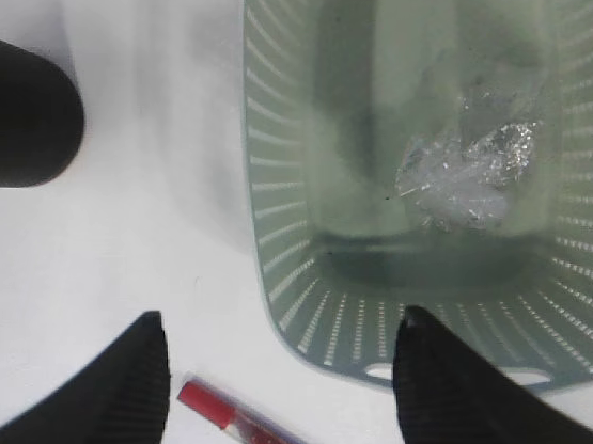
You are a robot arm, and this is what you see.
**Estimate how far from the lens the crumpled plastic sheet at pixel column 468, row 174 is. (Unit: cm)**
27.6 centimeters

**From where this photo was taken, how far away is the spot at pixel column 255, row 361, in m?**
0.304 meters

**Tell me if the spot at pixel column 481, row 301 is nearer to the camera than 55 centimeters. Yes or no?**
yes

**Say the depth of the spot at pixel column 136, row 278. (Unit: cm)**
30.9 centimeters

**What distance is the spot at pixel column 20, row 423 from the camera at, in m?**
0.074 meters

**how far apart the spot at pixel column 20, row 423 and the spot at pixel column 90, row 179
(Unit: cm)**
25.3 centimeters

